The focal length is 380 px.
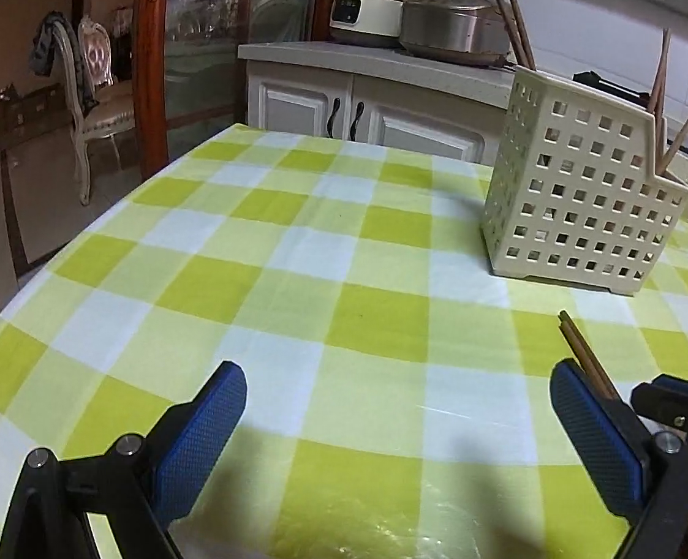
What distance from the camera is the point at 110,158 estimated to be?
2.189m

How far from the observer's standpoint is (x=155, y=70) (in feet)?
2.710

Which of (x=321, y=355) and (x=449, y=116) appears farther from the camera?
(x=449, y=116)

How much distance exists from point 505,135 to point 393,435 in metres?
0.230

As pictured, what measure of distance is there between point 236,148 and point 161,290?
26.9cm

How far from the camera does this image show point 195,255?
0.865ft

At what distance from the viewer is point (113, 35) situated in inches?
109.00

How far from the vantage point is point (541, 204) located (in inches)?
8.72

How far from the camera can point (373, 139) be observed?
31.00 inches

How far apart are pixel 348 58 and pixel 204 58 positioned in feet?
1.841

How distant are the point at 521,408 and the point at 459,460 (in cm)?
4.9

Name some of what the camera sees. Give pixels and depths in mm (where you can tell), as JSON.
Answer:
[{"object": "steel pot", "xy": [449, 22], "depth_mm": 709}, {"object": "brown chopsticks", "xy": [581, 346], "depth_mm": 205}, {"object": "glass door", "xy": [229, 10]}, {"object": "holder", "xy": [577, 201], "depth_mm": 214}, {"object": "white cooker", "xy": [366, 10], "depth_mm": 869}]

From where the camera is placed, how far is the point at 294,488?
0.142 metres

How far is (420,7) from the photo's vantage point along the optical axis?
0.721m

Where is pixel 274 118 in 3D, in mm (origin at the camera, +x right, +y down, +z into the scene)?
(-198, -431, 951)

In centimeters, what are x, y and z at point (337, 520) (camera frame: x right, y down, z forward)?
(-0.6, 9.8, 13.1)

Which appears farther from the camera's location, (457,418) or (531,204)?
(531,204)

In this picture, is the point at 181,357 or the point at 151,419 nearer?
the point at 151,419
